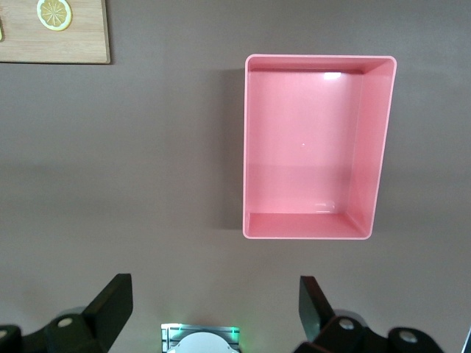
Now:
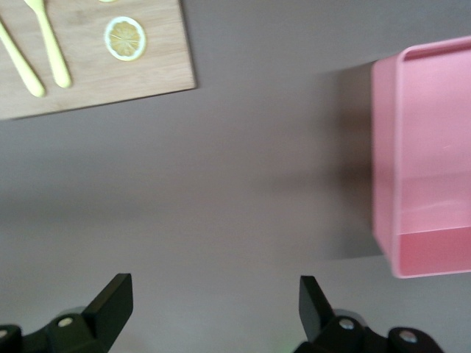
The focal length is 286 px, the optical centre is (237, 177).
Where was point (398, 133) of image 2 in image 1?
[245, 118]
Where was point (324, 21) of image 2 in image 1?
[215, 30]
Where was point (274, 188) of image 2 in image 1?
[166, 158]
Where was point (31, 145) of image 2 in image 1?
out of view
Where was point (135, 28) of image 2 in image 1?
[63, 5]
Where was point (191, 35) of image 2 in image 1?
[111, 21]
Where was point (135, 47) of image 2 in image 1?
[61, 20]
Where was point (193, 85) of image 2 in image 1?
[107, 60]
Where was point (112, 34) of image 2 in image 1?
[43, 6]
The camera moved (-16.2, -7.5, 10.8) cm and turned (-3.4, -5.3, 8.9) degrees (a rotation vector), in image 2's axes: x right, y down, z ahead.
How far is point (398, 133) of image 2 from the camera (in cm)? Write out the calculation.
Match in image 1: (245, 118)
Lens distortion: small
With the camera's turn undone = (245, 118) rotated by (3.4, 5.3, -8.9) degrees = (261, 97)
Parallax in x = 261 − 398 = -137 px
Pixels from centre = 261 − 237 = 24 px
Depth = (focal length × move right − pixels from centre × move ahead) / parallax = (286 × (-16.2) − 24 × 10.8) / (-137) = (-4633.2 − 259.2) / (-137) = -4892.4 / (-137) = 35.7 cm
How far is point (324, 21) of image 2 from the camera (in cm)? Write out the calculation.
Match in image 1: (215, 30)
Lens distortion: small
With the camera's turn undone = (215, 30) rotated by (3.4, 5.3, -8.9) degrees = (217, 12)
Parallax in x = 217 − 324 = -107 px
Pixels from centre = 217 − 237 = -20 px
Depth = (focal length × move right − pixels from centre × move ahead) / parallax = (286 × (-16.2) − (-20) × 10.8) / (-107) = (-4633.2 − (-216)) / (-107) = -4417.2 / (-107) = 41.3 cm
